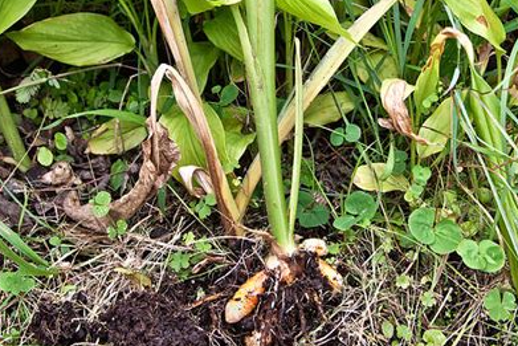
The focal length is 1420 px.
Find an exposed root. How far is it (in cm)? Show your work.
Position in the image: (284, 297)
Endpoints: (244, 338), (326, 249)
Span in pixels = √((326 - 244)² + (338 - 249)²) = 121 px
Physical span ≈ 13.2 cm
Distance = focal length × physical span / span in pixels = 1420 × 13.2 / 121 = 154.9 cm
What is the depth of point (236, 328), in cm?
156.7
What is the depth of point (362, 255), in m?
1.650
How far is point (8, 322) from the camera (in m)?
1.608
